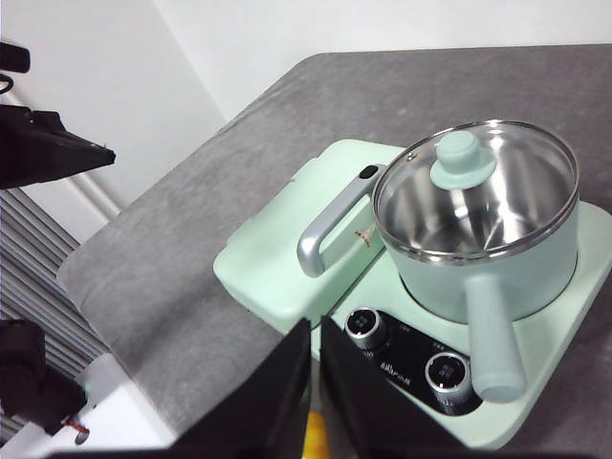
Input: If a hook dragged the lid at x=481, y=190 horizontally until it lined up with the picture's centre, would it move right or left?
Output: left
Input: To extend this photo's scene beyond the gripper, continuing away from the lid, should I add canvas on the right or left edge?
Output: left
